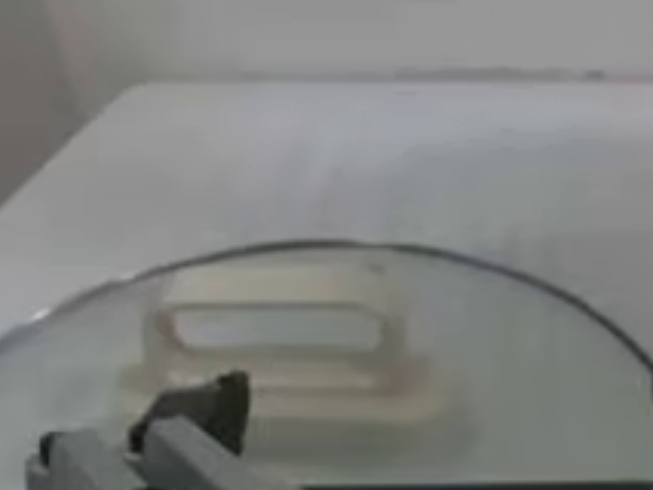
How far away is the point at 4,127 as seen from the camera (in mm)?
760

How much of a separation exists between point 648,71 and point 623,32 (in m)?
0.033

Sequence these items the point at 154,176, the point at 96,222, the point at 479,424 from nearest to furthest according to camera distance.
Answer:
the point at 479,424 < the point at 96,222 < the point at 154,176

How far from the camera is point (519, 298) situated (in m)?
0.428

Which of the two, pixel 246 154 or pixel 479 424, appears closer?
pixel 479 424

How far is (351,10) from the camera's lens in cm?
67.7

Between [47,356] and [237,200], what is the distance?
0.500 ft

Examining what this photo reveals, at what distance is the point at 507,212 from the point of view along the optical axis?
1.673 ft

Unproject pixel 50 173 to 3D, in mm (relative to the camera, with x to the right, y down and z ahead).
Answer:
(-158, -43, 593)

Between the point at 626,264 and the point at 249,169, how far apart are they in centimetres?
22.4

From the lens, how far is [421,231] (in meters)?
0.500

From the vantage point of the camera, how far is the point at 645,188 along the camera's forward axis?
52.3 centimetres

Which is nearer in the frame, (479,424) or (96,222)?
(479,424)

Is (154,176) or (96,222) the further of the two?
(154,176)

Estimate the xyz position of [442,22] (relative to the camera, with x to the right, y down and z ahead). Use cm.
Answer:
(7.9, -15.0, 66.9)

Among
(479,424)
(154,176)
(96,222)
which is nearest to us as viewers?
(479,424)

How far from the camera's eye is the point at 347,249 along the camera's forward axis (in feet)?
1.586

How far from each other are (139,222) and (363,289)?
0.232 meters

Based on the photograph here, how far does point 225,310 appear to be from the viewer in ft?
1.181

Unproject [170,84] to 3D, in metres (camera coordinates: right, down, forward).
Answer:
(-0.109, -0.114, 0.714)

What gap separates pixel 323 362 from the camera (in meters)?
0.340

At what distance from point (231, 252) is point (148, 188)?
96 mm

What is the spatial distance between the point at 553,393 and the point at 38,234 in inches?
11.13
